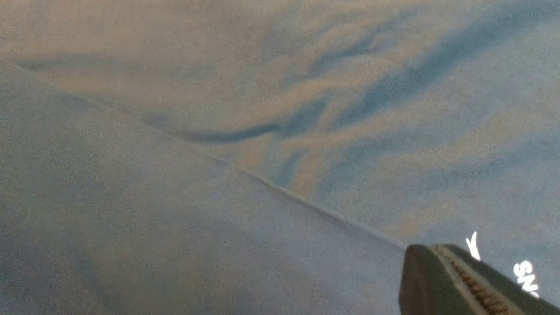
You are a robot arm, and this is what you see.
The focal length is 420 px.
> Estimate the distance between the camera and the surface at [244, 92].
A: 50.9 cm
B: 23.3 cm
B
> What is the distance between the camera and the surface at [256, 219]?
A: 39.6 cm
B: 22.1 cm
B
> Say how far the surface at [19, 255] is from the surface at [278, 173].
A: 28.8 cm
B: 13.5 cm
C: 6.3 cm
B
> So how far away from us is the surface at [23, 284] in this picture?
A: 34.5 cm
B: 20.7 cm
B
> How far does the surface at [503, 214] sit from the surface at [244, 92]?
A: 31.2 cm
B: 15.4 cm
B
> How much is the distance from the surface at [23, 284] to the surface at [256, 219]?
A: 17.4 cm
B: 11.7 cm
B
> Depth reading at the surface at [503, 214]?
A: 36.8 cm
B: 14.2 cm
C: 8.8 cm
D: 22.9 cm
D
